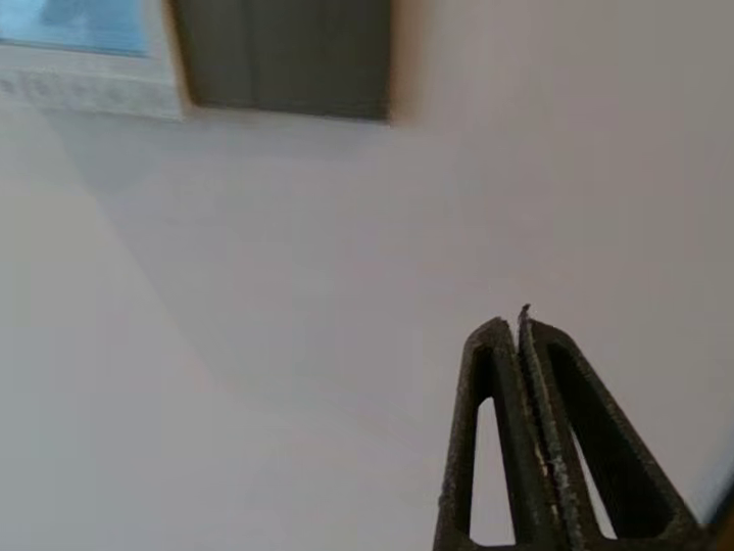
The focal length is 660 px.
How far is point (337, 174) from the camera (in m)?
0.335
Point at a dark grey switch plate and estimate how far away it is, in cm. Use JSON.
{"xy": [280, 54], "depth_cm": 29.6}
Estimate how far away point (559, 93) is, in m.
0.299
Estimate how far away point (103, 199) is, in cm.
35.7
